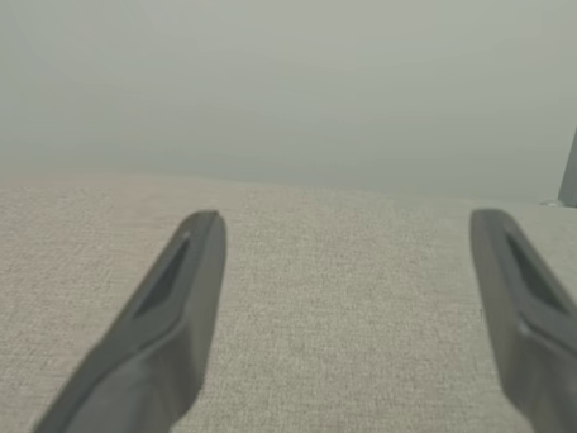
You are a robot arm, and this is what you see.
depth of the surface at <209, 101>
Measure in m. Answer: 0.79
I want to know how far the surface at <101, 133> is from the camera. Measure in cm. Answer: 82
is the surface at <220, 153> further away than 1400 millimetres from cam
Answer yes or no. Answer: No.
